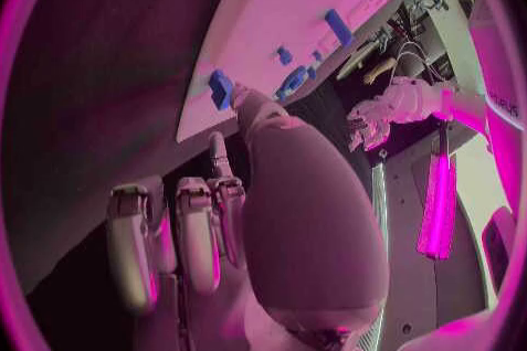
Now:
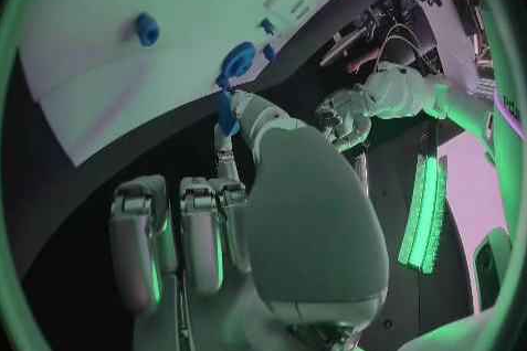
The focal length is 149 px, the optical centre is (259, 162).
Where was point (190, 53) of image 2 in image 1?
[277, 71]
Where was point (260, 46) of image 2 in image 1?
[307, 68]
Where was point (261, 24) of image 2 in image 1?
[313, 54]
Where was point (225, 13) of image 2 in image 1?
[303, 49]
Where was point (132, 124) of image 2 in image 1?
[224, 117]
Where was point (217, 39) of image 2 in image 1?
[291, 63]
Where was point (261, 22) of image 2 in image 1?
[314, 52]
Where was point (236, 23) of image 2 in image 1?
[303, 54]
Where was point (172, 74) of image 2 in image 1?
[262, 84]
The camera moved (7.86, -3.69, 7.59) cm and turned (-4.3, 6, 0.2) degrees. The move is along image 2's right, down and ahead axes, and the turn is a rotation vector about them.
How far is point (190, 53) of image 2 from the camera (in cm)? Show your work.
Same point in image 1: (277, 71)
Lens distortion: too large to triangulate
Estimated depth ≈ 13.3 cm
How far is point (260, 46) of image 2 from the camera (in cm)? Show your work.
Same point in image 1: (307, 68)
Lens distortion: too large to triangulate
Estimated depth ≈ 23.8 cm
